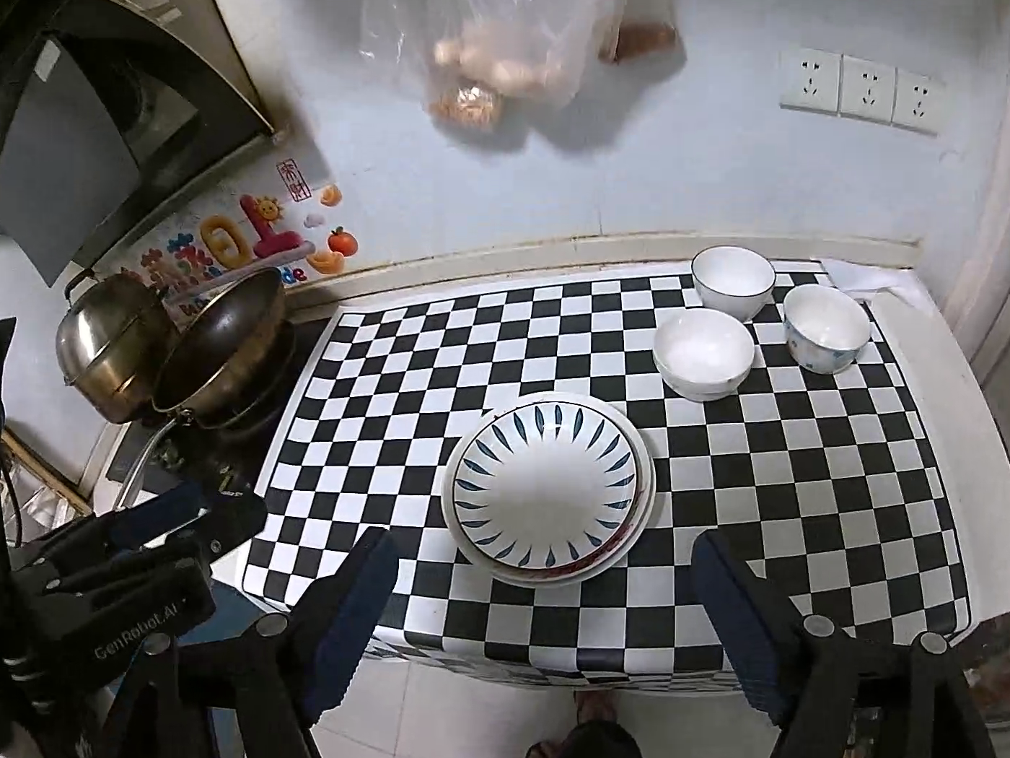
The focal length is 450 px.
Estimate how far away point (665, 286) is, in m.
0.575
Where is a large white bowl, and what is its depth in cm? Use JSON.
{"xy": [704, 352], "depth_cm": 44.4}
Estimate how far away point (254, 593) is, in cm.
42.7
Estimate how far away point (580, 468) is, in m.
0.420
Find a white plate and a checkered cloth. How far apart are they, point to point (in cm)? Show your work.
White plate: at (564, 492), depth ≈ 41.1 cm
Checkered cloth: at (817, 473), depth ≈ 37.8 cm
Offset across the image ≈ 25.1 cm
Depth offset = 41.1 − 37.8 = 3.3 cm
Distance = √(offset across the image² + depth offset²) = √(25.1² + 3.3²) = 25.3 cm
